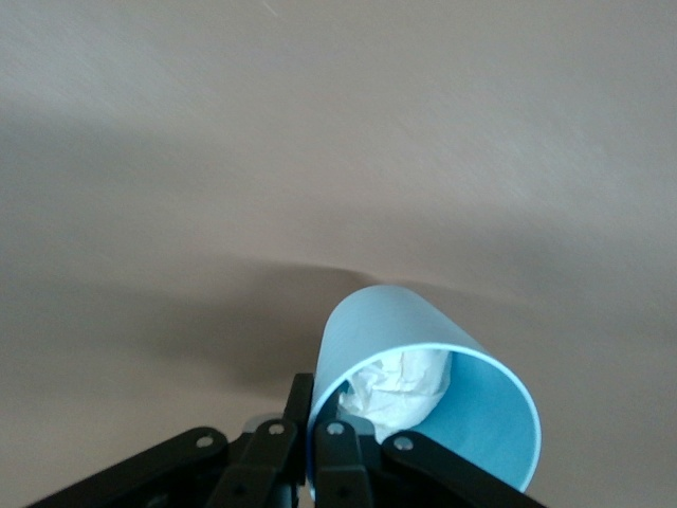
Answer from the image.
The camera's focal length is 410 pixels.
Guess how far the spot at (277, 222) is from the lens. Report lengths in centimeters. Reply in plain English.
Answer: The camera is separated from the spot at (277, 222) by 20.8 cm.
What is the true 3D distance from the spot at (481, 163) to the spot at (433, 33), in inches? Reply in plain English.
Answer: In the real scene, the spot at (481, 163) and the spot at (433, 33) are separated by 2.6 in, point to point.
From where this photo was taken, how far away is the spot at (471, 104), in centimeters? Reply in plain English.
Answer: The spot at (471, 104) appears at a camera distance of 20.4 cm.
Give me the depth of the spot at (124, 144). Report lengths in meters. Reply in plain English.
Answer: The depth of the spot at (124, 144) is 0.192 m.
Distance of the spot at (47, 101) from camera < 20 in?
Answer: Yep
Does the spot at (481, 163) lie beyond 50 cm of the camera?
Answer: Nope
